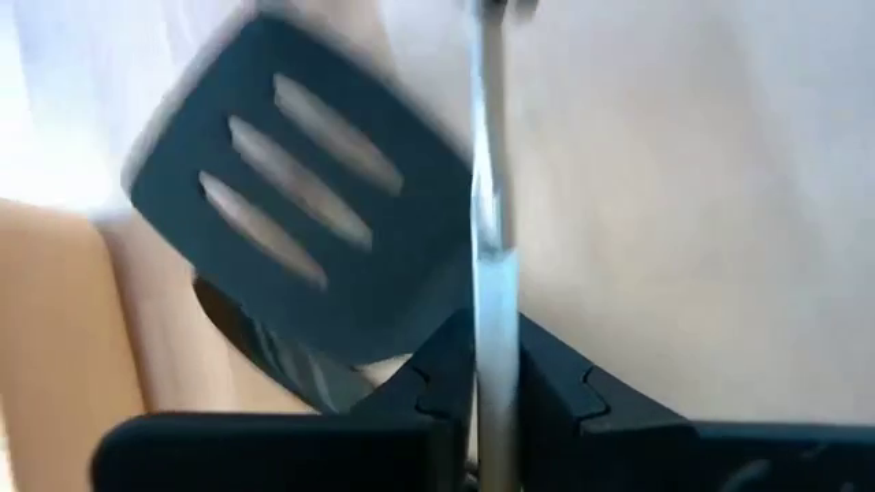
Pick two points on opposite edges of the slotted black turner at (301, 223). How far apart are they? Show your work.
Actual span: about 8.2 cm
Edges: (237, 301), (403, 100)
Apparent span = sqrt((403 - 237)^2 + (301 - 100)^2) = 261 px
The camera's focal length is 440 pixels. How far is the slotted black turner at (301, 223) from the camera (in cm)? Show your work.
Distance = focal length * actual span / apparent span = 440 * 8.2 / 261 = 13.8 cm
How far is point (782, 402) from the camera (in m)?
0.106
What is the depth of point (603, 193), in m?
0.122
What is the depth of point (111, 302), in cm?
18.1
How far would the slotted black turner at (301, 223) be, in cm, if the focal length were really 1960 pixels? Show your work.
Distance = focal length * actual span / apparent span = 1960 * 8.2 / 261 = 61.6 cm
